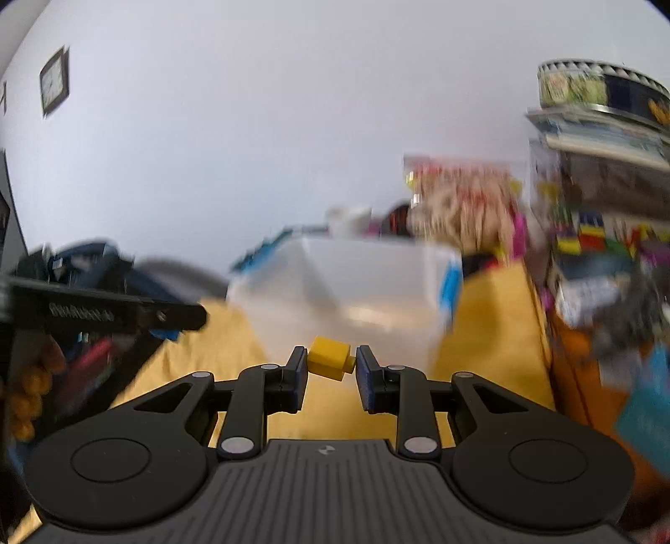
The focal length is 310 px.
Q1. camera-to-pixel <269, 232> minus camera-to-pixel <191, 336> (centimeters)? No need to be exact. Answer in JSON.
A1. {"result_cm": 34}

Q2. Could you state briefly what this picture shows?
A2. The picture shows a black gripper holding a small yellow block before a translucent bin in a cluttered room.

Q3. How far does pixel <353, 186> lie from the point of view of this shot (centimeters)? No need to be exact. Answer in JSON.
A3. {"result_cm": 73}

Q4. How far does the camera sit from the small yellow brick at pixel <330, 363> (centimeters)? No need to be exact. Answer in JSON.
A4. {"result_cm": 13}

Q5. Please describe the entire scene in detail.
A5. A black two-jawed gripper holds a small yellow block in front of a translucent white bin with blue at its corners, which rests on a yellow surface. Cluttered items surround the bin, including a clear bag of beige objects, a stack topped by a round decorated tin, and a dark piece of equipment on the left. A pale wall with a square framed object hanging on it forms the background.

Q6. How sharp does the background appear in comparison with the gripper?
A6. Noticeably blurrier.

